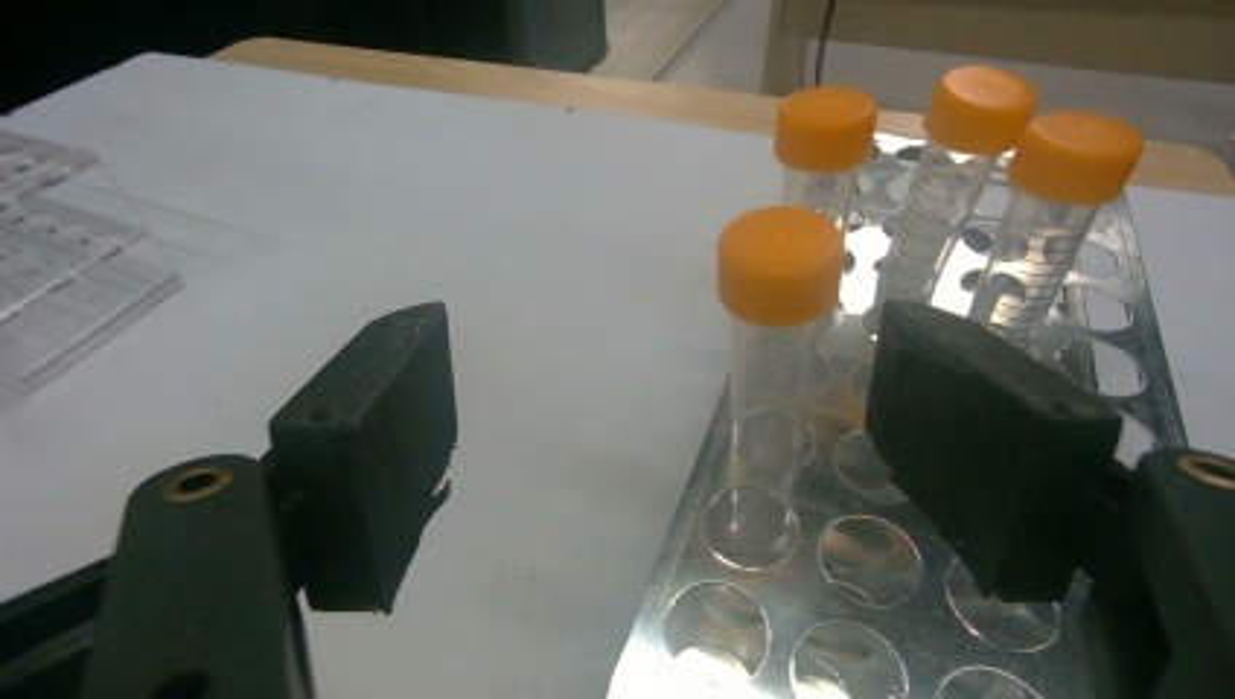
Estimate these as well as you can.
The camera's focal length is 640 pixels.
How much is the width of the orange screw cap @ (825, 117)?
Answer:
0.8 inches
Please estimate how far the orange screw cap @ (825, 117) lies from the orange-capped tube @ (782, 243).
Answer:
1.8 inches
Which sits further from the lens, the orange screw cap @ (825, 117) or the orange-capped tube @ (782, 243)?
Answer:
The orange screw cap
